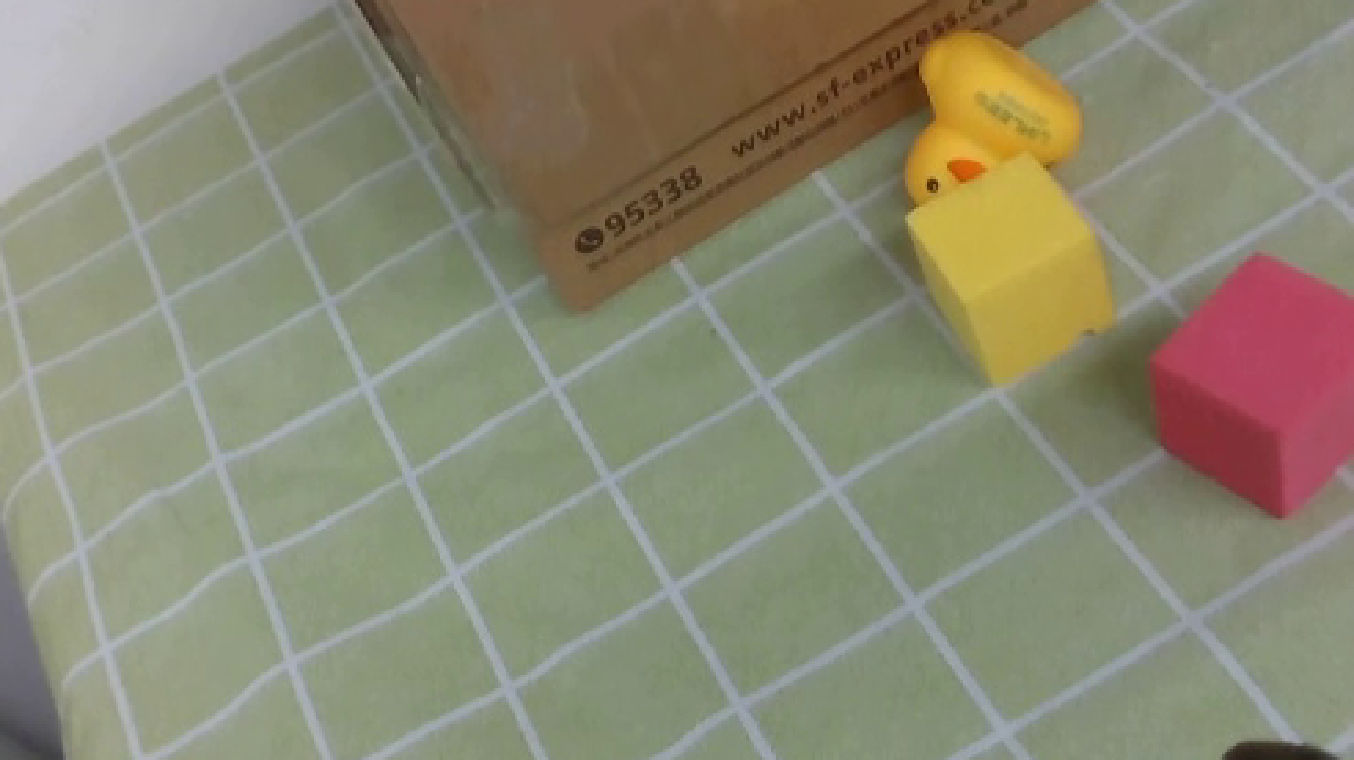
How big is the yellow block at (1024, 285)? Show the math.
Actual size ~ 5.0 cm
Opposite edges: (973, 183), (1058, 353)
Size in pixels = sqrt((1058 - 973)**2 + (353 - 183)**2) = 190 px
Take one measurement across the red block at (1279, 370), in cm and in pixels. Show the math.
Actual size ~ 5.1 cm
Opposite edges: (1213, 476), (1332, 287)
Size in pixels = sqrt((1332 - 1213)**2 + (476 - 287)**2) = 223 px
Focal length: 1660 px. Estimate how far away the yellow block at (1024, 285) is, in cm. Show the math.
Depth = focal length * actual size / size in pixels = 1660 * 5.0 / 190 = 43.7 cm
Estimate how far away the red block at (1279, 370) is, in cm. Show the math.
Depth = focal length * actual size / size in pixels = 1660 * 5.1 / 223 = 38.0 cm
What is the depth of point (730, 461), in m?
0.453
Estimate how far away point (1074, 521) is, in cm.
41.1
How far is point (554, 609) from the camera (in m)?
0.443
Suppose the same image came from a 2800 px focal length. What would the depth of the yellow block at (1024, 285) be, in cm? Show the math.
Depth = focal length * actual size / size in pixels = 2800 * 5.0 / 190 = 73.7 cm
